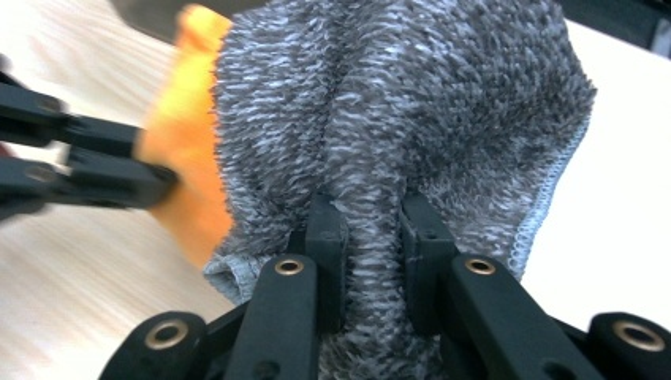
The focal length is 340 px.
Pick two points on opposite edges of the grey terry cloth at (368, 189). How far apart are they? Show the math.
True span ≈ 10.1 cm
Endpoints: (227, 189), (553, 189)
Span in pixels = 553 - 227 = 326 px
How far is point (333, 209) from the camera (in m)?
0.086
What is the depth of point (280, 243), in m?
0.093
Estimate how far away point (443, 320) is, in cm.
7.5
